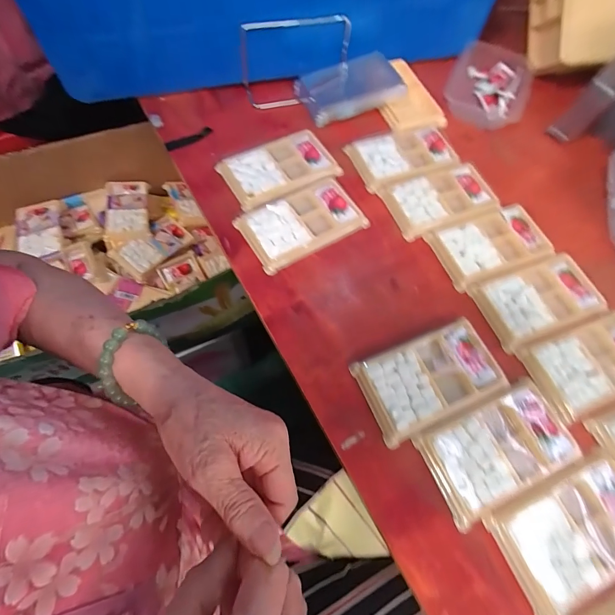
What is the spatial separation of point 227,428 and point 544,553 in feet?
0.92

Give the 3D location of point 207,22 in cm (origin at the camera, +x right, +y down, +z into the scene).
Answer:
(-11.8, -33.7, 41.4)

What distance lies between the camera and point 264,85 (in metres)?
0.52

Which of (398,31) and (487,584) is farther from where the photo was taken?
(398,31)

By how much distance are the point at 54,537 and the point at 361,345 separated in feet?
0.89

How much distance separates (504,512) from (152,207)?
74.0cm

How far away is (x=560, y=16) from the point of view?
495mm

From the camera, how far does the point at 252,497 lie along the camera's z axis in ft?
0.65

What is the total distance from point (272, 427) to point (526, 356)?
282mm

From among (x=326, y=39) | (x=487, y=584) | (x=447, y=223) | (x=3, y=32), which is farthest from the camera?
(x=3, y=32)

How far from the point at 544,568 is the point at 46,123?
1.01 meters

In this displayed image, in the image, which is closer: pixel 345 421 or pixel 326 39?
pixel 345 421

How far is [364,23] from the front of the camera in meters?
0.50

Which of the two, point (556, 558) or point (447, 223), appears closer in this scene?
point (556, 558)

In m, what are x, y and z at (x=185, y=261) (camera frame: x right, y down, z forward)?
(-0.228, -0.087, 0.658)

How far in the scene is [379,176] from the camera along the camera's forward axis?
0.45m

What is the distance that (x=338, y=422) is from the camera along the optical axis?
12.67 inches

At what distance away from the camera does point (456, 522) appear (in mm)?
293

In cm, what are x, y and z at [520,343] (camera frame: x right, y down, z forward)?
(22.1, 3.7, 36.4)

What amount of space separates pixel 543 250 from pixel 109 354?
0.46 metres

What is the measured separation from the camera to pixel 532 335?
0.36 m

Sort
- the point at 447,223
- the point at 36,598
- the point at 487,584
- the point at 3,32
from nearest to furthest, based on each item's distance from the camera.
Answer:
1. the point at 36,598
2. the point at 487,584
3. the point at 447,223
4. the point at 3,32

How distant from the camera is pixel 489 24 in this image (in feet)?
2.22
